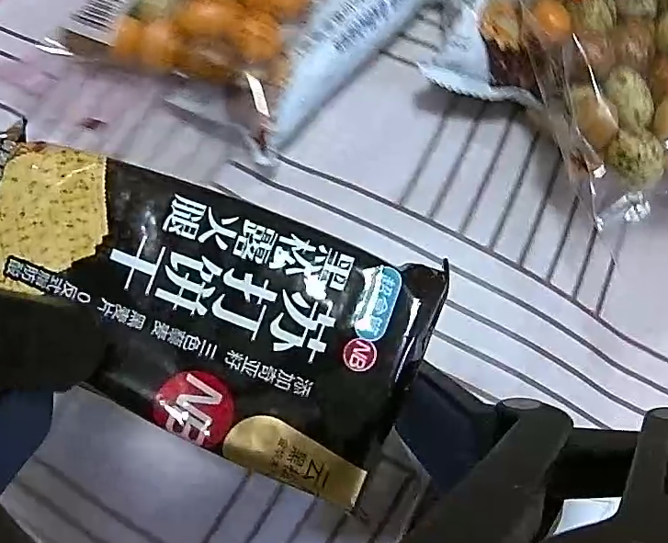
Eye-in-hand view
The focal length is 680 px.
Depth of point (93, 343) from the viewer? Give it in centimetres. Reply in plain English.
The distance between the lens and point (93, 343) is 12.4 cm.
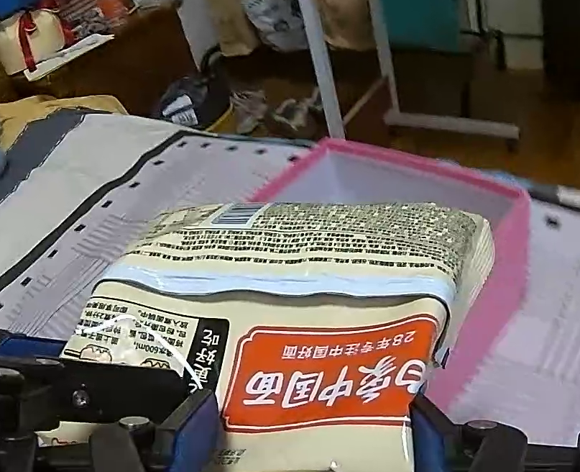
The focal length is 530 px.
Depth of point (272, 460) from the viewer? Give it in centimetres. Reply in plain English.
The distance between the lens and point (272, 460) is 11.7 cm.
